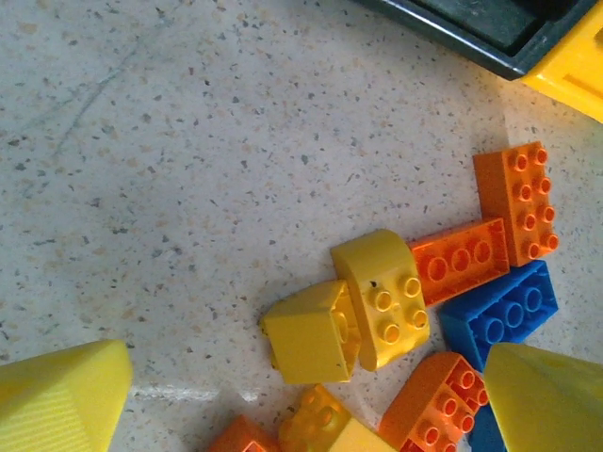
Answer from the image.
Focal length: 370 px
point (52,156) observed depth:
0.127 m
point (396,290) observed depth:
0.165 m
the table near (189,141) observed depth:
0.145 m
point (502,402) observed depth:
0.085 m
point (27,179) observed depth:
0.125 m
